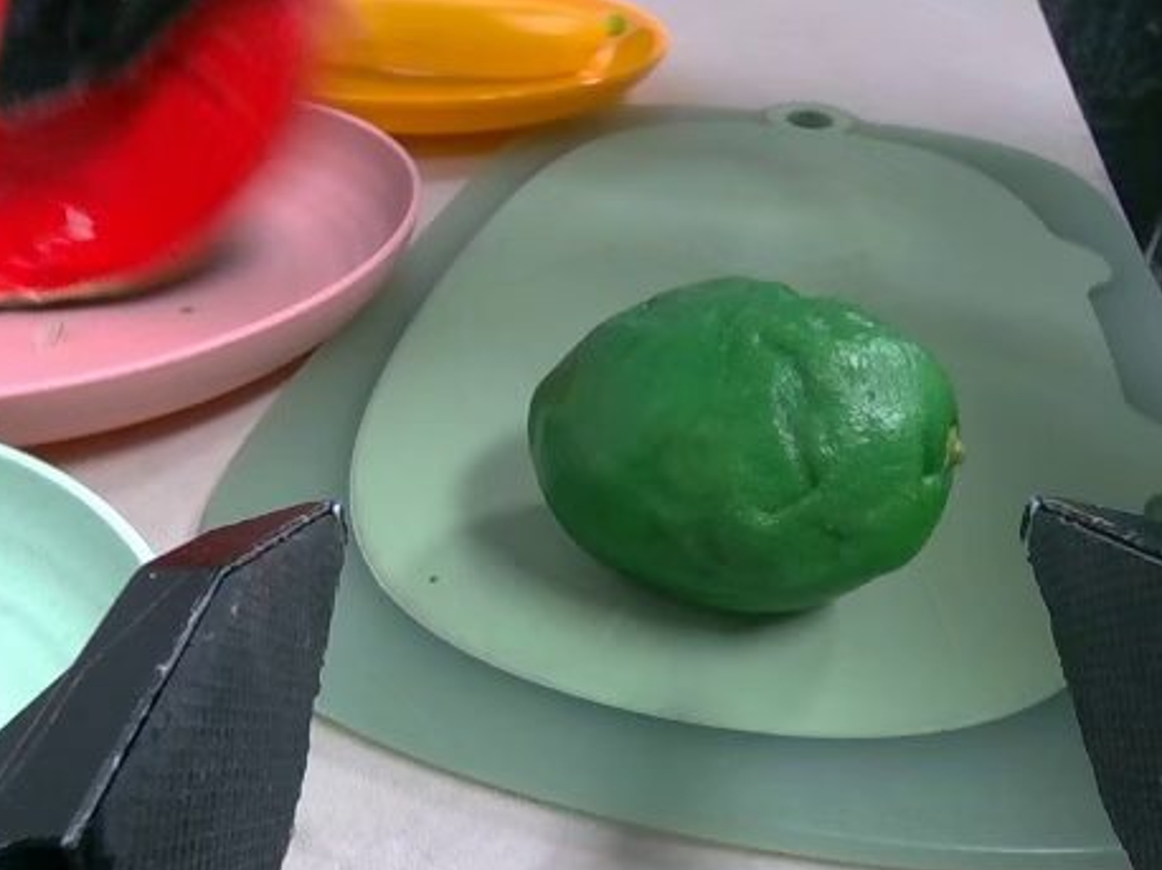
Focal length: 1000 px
> If the green fruit located at (744, 445) and the banana swapped places, would the green fruit located at (744, 445) look bigger to the camera afterward?
A: yes
B: no
B
> With only the camera's flash as light, would the banana receive less flash light than the green fruit located at (744, 445)?
A: no
B: yes
B
> If you read the image row by row starting at the top edge, which of the green fruit located at (744, 445) or the banana comes up first?
A: the banana
B: the green fruit
A
